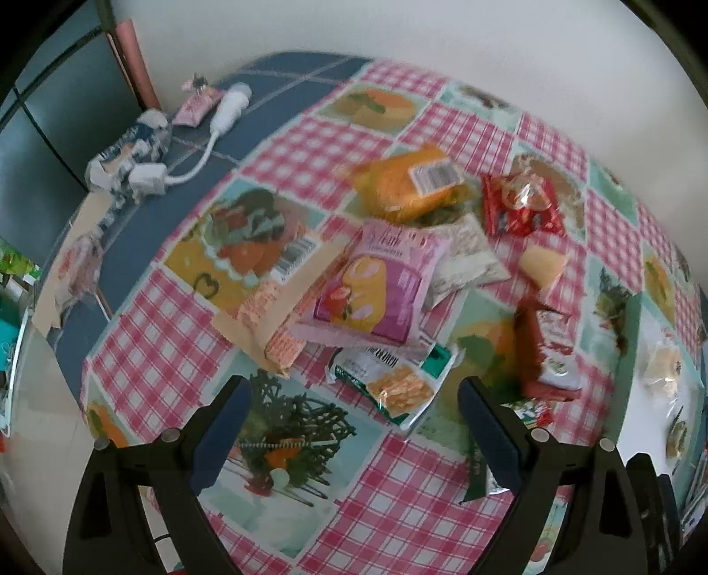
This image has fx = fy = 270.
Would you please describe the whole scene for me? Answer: Several packaged snacks are spread over a table covering with pink checks and pictures of vegetables. A white power strip or adapter with a cable lies towards the upper left, and a tray with a few items sits at the right edge. Dark gripper fingers reach in from the bottom of the view.
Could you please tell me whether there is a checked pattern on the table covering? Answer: Yes, there is.
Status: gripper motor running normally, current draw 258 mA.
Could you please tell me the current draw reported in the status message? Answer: 258 mA.
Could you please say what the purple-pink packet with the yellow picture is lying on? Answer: The patterned table covering, among other packets.
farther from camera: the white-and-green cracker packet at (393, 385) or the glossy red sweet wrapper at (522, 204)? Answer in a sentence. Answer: It's the glossy red sweet wrapper.
